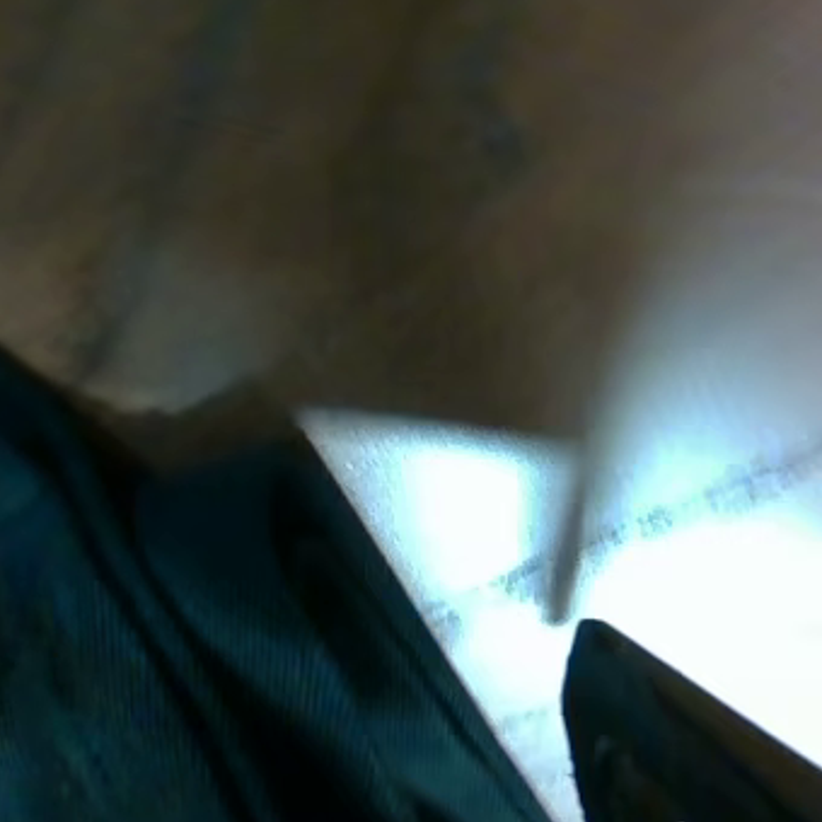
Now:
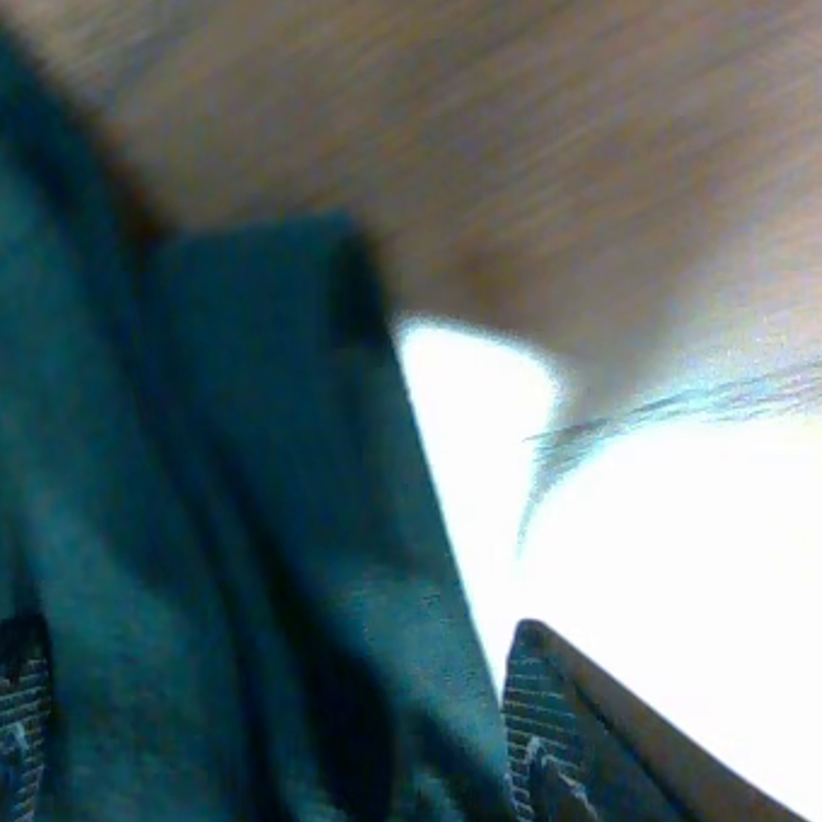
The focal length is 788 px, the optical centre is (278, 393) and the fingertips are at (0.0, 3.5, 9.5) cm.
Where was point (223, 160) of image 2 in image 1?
[174, 414]
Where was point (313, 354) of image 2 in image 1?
[267, 555]
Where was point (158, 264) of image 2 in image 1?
[138, 504]
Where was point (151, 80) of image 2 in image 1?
[106, 365]
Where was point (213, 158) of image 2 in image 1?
[166, 413]
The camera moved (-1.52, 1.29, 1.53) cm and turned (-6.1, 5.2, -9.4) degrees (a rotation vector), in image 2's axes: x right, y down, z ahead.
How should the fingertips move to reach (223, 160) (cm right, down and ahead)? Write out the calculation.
Same point in image 1: (174, 414)
Lens distortion: small
With the camera's turn undone = (174, 414) rotated by (6.1, -5.2, 9.4) degrees = (105, 306)
Shift in y = 306 - 160 = 146 px
Pixels from centre = 306 - 393 = -87 px
Depth = (focal length * move down - pixels from centre * move ahead) / shift = (788 * 1.29 - (-87) * 1.53) / 146 = (1016.52 - (-133.11)) / 146 = 1149.63 / 146 = 7.9 cm
Right of the camera = (x - centre x) * depth / focal length = (223 - 278) * 7.9 / 788 = -0.6 cm
Down from the camera = (y - centre y) * depth / focal length = (160 - 393) * 7.9 / 788 = -2.3 cm
From the fingertips = (right, down, depth) - fingertips = (-0.6, -2.3, 7.9) - (0.0, 3.5, 9.5) = (-0.6, -5.8, -1.6) cm
Is that point where the fingertips would close? no
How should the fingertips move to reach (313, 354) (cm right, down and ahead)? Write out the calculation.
Same point in image 1: (267, 555)
Lens distortion: small
With the camera's turn undone = (267, 555) rotated by (6.1, -5.2, 9.4) degrees = (177, 460)
Shift in x = 177 - 313 = -136 px
Pixels from centre = 177 - 278 = -101 px
Depth = (focal length * move right - pixels from centre * move ahead) / shift = (788 * (-1.52) - (-101) * 1.53) / (-136) = (-1197.76 - (-154.53)) / (-136) = -1043.23 / (-136) = 7.7 cm
Right of the camera = (x - centre x) * depth / focal length = (313 - 278) * 7.7 / 788 = 0.3 cm
Down from the camera = (y - centre y) * depth / focal length = (354 - 393) * 7.7 / 788 = -0.4 cm
From the fingertips = (right, down, depth) - fingertips = (0.3, -0.4, 7.7) - (0.0, 3.5, 9.5) = (0.3, -3.9, -1.8) cm
Is that point where the fingertips would close? no
